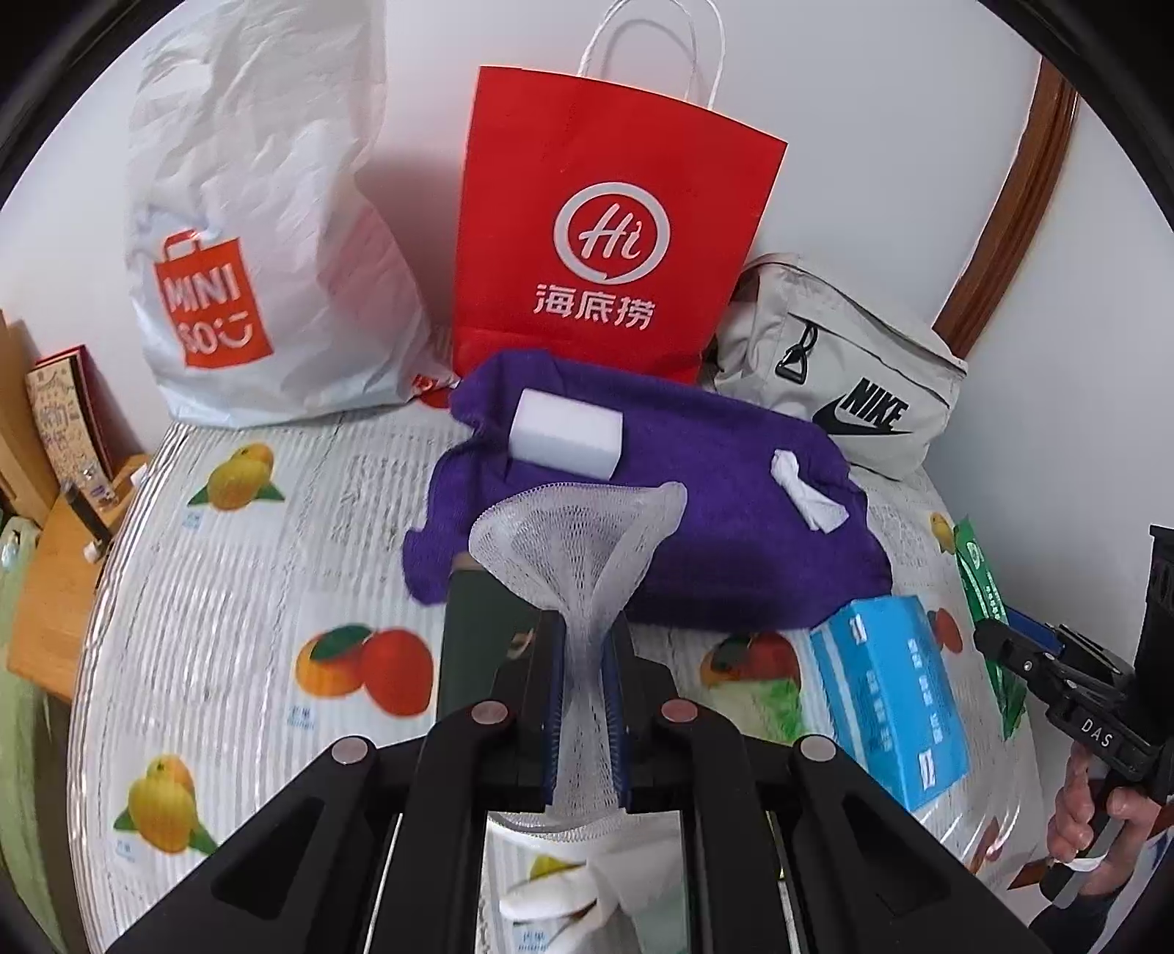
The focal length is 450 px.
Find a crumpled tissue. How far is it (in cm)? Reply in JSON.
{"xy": [803, 492], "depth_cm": 37.3}
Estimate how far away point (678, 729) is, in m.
0.07
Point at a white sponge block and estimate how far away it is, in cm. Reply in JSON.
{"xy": [565, 434], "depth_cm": 31.8}
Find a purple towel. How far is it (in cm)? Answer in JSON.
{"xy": [722, 526], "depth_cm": 34.4}
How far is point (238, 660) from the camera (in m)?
0.20
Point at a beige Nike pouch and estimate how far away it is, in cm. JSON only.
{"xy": [843, 382], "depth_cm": 38.7}
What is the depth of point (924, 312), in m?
0.51
